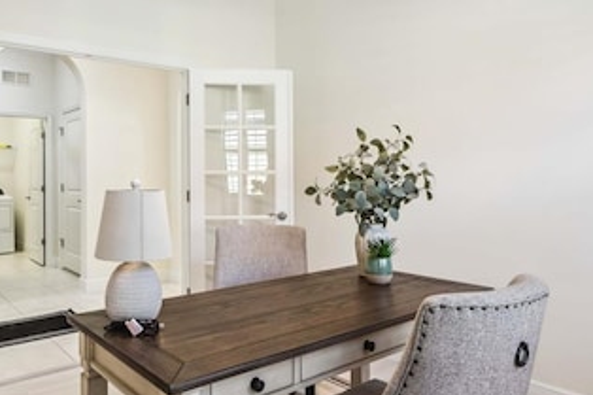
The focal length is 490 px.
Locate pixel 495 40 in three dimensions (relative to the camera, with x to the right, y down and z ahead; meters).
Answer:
(1.08, -0.88, 2.84)

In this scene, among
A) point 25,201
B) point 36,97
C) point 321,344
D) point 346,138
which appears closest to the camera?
point 321,344

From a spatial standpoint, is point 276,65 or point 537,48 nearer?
point 537,48

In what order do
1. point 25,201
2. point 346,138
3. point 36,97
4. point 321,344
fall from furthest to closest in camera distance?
point 25,201
point 36,97
point 346,138
point 321,344

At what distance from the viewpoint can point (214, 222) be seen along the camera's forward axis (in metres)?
3.61

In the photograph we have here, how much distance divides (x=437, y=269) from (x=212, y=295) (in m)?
1.72

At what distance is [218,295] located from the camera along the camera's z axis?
186 centimetres

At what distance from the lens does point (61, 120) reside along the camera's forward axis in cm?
595

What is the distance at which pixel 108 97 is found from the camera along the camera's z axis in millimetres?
5092

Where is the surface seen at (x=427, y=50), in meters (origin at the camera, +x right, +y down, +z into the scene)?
(0.78, -0.92, 3.13)

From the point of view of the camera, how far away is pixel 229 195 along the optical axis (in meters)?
3.64

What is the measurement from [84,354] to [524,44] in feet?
8.50

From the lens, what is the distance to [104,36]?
305 centimetres

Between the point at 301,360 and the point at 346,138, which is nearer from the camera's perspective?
the point at 301,360

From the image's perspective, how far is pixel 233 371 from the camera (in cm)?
119

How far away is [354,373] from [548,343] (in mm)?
1094

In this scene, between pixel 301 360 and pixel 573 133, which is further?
pixel 573 133

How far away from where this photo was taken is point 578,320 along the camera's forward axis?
2.64 metres

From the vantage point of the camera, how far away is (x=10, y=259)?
22.1ft

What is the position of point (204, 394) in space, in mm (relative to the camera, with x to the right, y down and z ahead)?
(-229, 469, 1183)

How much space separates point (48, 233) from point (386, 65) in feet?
16.4

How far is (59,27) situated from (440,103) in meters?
2.38

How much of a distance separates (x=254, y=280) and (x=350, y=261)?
1.34 metres
